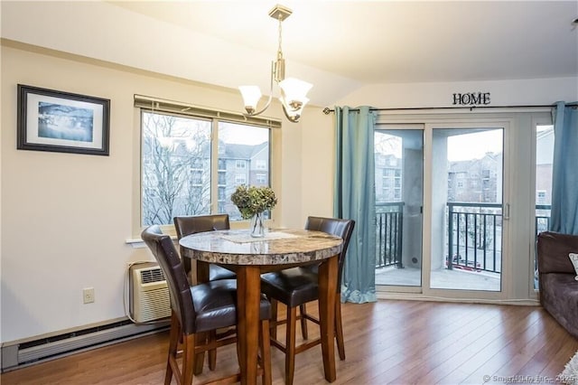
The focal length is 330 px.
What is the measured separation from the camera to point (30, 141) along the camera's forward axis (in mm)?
2166

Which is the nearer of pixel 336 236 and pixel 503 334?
pixel 336 236

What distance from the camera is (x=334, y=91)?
351 centimetres

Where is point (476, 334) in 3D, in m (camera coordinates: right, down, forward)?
(1.54, 1.17, 2.68)

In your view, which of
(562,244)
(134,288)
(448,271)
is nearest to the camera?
(134,288)

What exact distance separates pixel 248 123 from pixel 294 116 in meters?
1.46

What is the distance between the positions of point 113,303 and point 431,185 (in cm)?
324

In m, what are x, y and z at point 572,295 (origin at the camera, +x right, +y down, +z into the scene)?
(2.31, 0.84, 2.66)

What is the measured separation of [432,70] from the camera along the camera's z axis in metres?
3.20

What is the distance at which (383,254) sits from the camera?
382 cm

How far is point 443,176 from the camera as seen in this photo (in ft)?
11.9

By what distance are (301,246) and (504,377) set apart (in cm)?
159

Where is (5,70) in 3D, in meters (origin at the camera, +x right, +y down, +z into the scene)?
(-1.82, -0.78, 2.10)

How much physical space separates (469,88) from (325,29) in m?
1.98

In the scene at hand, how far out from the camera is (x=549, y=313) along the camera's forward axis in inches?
123

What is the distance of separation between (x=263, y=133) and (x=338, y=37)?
1357 millimetres

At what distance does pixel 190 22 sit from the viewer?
234 centimetres

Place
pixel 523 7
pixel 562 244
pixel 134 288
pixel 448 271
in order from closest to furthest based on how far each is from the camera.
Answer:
1. pixel 523 7
2. pixel 134 288
3. pixel 562 244
4. pixel 448 271

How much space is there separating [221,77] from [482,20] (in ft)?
6.69

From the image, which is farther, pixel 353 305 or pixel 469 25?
pixel 353 305

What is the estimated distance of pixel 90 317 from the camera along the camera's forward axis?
243 cm

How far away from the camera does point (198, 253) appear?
1665mm

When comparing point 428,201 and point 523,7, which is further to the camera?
point 428,201
